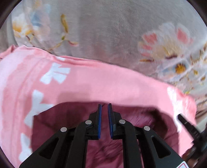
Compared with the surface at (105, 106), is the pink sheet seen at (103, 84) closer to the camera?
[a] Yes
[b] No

b

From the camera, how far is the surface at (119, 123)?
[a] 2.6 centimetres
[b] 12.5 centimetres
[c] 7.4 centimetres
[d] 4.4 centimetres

c

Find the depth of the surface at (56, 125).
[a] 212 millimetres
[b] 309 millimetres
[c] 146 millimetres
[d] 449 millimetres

c

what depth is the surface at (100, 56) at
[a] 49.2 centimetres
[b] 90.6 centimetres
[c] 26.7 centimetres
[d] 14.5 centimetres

c

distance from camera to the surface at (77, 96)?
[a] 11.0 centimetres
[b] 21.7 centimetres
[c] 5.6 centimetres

b

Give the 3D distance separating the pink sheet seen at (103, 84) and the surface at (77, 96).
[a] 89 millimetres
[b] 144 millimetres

a

